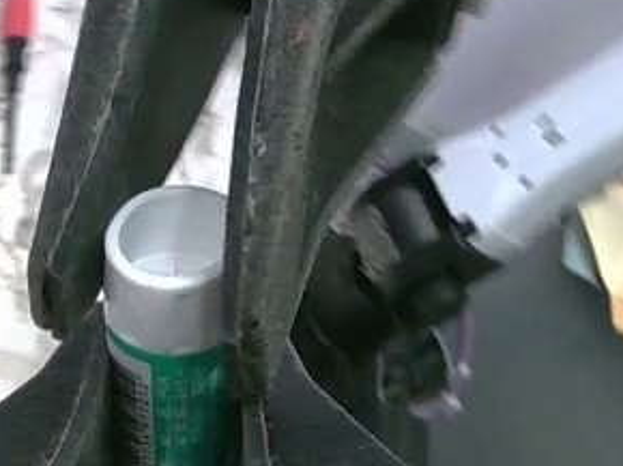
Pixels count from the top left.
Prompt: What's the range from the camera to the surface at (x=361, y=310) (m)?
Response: 0.538 meters

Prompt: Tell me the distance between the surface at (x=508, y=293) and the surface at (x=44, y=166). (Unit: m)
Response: 0.407 meters

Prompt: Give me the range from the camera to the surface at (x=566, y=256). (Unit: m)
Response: 0.812 meters

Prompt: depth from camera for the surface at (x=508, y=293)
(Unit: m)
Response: 0.736 meters

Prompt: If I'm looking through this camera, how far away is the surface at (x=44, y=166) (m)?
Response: 0.530 meters

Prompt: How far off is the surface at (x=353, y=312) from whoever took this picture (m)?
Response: 0.541 meters

